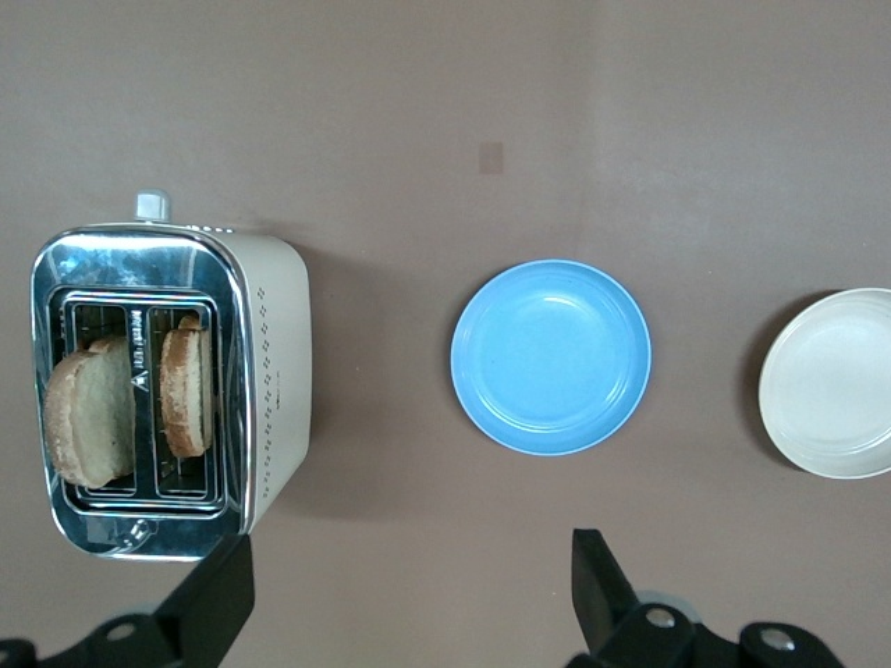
If the gripper stays where it is, which is farther from its fingertips, the blue plate located at (552, 354) or the toasted slice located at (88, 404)? Answer in JSON. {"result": "blue plate"}
Is the blue plate located at (552, 354) on the right-hand or left-hand side of the toaster in this picture? Answer in JSON. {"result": "right"}
Which vertical direction in the frame gets the toaster over to the toasted slice? Answer in JSON. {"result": "down"}
Depth check: is the toaster closer to or farther from the camera than the blue plate located at (552, 354) is? Answer closer or farther. Answer in JSON. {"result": "closer"}
